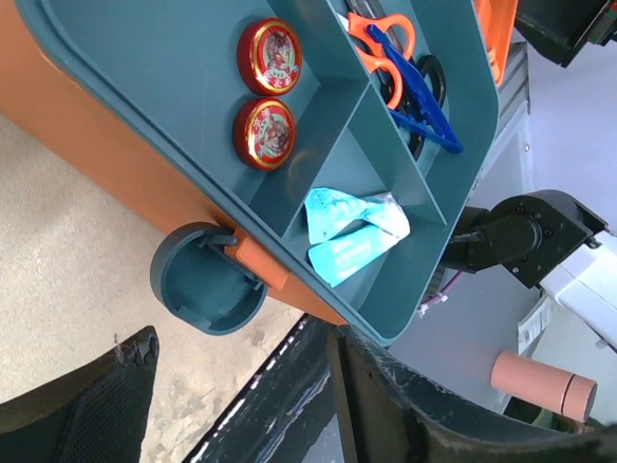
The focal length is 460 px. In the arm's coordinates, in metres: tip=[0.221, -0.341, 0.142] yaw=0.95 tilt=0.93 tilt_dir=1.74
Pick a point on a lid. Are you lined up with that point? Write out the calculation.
Lid: pixel (211, 293)
Spot straight below the gripper: (200, 312)
Offset right in the picture ≈ 0.005 m
Offset up in the picture ≈ 0.006 m
Picture right, in the arm's axes = (cos(yaw), sin(yaw)) = (cos(0.95), sin(0.95)) = (0.582, 0.813)
Picture up, in the arm's axes = (-sin(yaw), cos(yaw)) = (-0.813, 0.582)
Move = offset right × picture right + offset up × picture up = 0.005 × (0.582, 0.813) + 0.006 × (-0.813, 0.582) = (-0.002, 0.008) m
Target = tip + move = (0.221, -0.341) + (-0.002, 0.008) = (0.219, -0.333) m
Distance to move = √((-0.002)² + 0.008²) = 0.008 m
Lined up (within 0.02 m)? 0.008 < 0.02, so yes
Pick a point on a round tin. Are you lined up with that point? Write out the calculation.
Round tin: pixel (267, 42)
Spot straight below the gripper: (200, 312)
Offset right in the picture ≈ 0.024 m
Offset up in the picture ≈ 0.094 m
Picture right, in the arm's axes = (cos(yaw), sin(yaw)) = (cos(0.95), sin(0.95)) = (0.582, 0.813)
Picture up, in the arm's axes = (-sin(yaw), cos(yaw)) = (-0.813, 0.582)
Move = offset right × picture right + offset up × picture up = 0.024 × (0.582, 0.813) + 0.094 × (-0.813, 0.582) = (-0.062, 0.074) m
Target = tip + move = (0.221, -0.341) + (-0.062, 0.074) = (0.159, -0.267) m
Distance to move = √((-0.062)² + 0.074²) = 0.097 m
Lined up (within 0.02 m)? 0.097 ≥ 0.02, so no
